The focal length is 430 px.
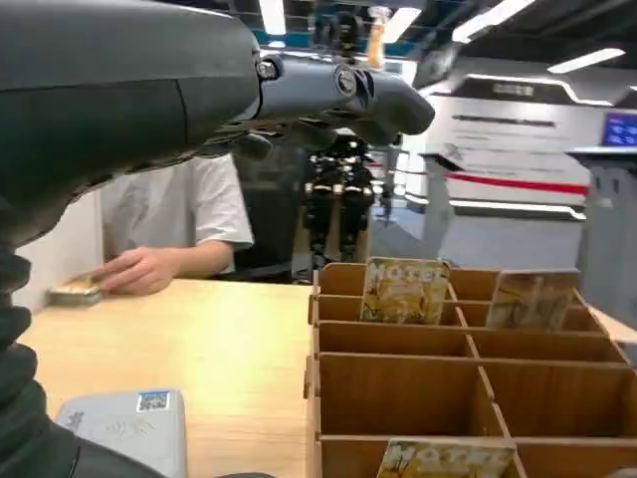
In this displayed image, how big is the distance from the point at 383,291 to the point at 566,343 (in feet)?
0.420

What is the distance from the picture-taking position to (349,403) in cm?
25.9

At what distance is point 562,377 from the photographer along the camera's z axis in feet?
0.849

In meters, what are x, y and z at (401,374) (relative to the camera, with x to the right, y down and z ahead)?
(0.050, 0.082, 0.255)

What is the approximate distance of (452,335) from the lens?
27.5cm

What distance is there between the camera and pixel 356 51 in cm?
200.2

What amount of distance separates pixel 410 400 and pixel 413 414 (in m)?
0.010

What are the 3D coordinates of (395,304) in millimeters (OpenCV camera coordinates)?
(51, 43, 282)

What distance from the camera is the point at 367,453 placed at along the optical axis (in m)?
0.212

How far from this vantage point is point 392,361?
0.831 ft

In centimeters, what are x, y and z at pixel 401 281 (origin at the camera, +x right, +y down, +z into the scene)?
(5.4, 2.7, 27.5)

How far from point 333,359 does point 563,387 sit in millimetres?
145

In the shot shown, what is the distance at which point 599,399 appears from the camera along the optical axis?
0.263 m

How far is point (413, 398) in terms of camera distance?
0.851 feet

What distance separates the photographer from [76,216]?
0.601m
